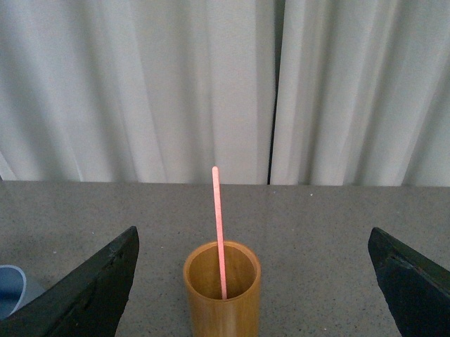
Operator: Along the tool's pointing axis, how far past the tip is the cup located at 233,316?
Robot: roughly 0.083 metres
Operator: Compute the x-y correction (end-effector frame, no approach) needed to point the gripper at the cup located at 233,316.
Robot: left: 0.000 metres and down: 0.180 metres
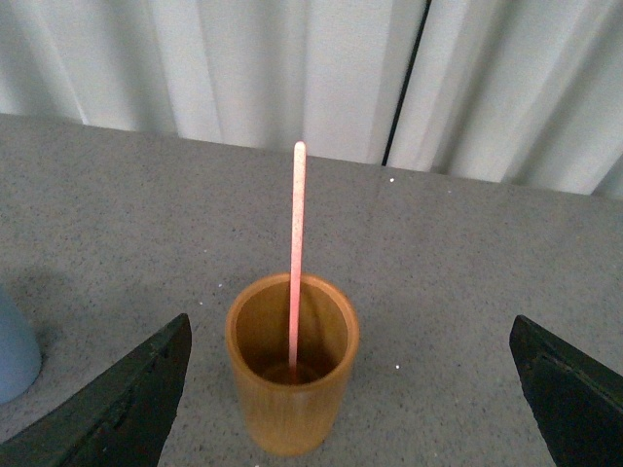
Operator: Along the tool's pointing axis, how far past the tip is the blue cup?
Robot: roughly 0.129 metres
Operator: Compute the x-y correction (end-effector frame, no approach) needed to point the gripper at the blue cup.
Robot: left: 0.227 metres and down: 0.151 metres
